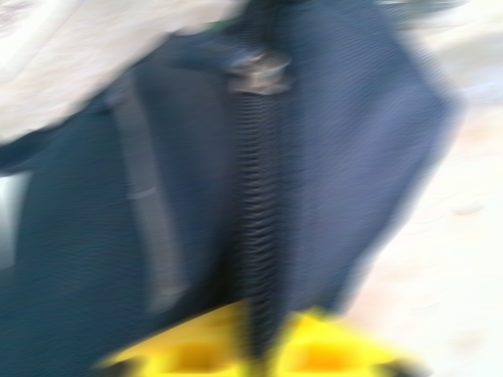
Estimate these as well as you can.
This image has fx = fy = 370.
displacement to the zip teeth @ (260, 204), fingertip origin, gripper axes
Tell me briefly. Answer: Move the gripper 0.0 centimeters right, 3.7 centimeters up and 0.5 centimeters back.
